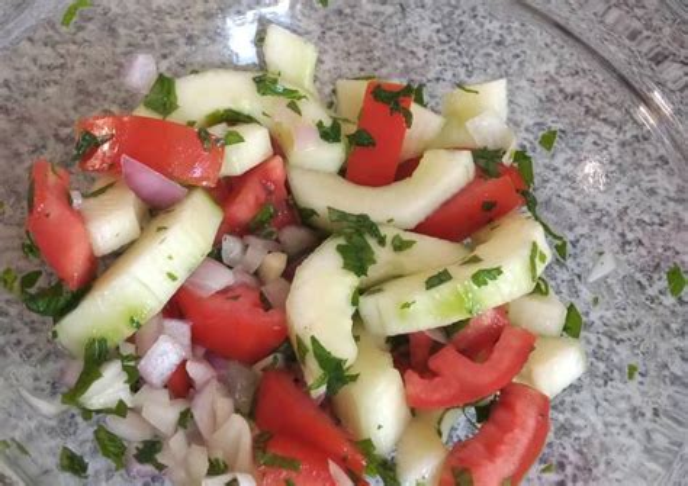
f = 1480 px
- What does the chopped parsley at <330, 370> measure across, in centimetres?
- 1 centimeter
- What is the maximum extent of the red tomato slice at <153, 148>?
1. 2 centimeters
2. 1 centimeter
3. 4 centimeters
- 3. 4 centimeters
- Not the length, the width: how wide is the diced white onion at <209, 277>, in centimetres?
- 1 centimeter
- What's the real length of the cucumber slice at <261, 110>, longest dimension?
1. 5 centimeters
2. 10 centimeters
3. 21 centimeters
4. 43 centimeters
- 1. 5 centimeters
